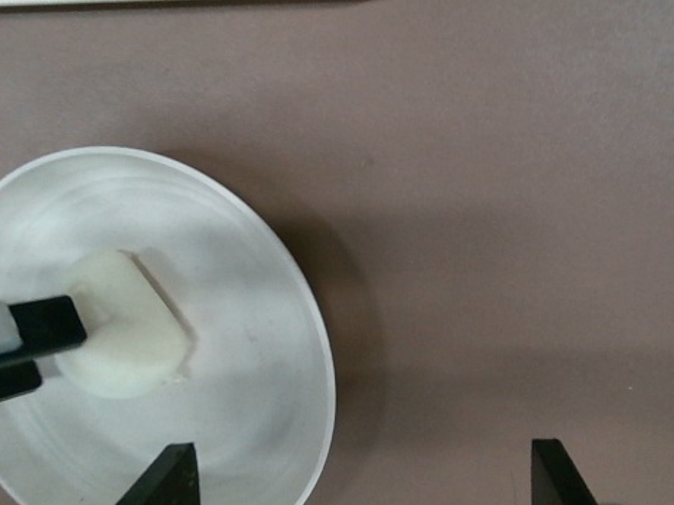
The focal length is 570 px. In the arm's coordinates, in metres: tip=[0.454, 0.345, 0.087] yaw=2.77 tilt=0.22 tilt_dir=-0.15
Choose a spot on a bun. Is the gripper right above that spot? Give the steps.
Bun: at (129, 331)
Where the gripper would land: (419, 349)
Offset right in the picture: about -0.136 m
Offset up in the picture: about 0.005 m
Picture right, in the arm's axes = (cos(yaw), sin(yaw)) = (cos(2.77), sin(2.77)) = (-0.932, 0.363)
Picture up, in the arm's axes = (-sin(yaw), cos(yaw)) = (-0.363, -0.932)
Move = offset right * picture right + offset up * picture up = -0.136 * (-0.932, 0.363) + 0.005 * (-0.363, -0.932) = (0.125, -0.054) m
Target = tip + move = (0.454, 0.345) + (0.125, -0.054) = (0.579, 0.291) m
Length of the move = sqrt(0.125^2 + (-0.054)^2) = 0.136 m
Lined up (within 0.02 m)? 0.136 >= 0.02, so no
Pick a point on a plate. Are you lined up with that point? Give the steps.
Plate: at (253, 331)
Where the gripper would land: (419, 349)
Offset right in the picture: about -0.074 m
Offset up in the picture: about 0.008 m
Picture right, in the arm's axes = (cos(yaw), sin(yaw)) = (cos(2.77), sin(2.77)) = (-0.932, 0.363)
Picture up, in the arm's axes = (-sin(yaw), cos(yaw)) = (-0.363, -0.932)
Move = offset right * picture right + offset up * picture up = -0.074 * (-0.932, 0.363) + 0.008 * (-0.363, -0.932) = (0.066, -0.034) m
Target = tip + move = (0.454, 0.345) + (0.066, -0.034) = (0.520, 0.311) m
Length of the move = sqrt(0.066^2 + (-0.034)^2) = 0.074 m
Lined up (within 0.02 m)? 0.074 >= 0.02, so no
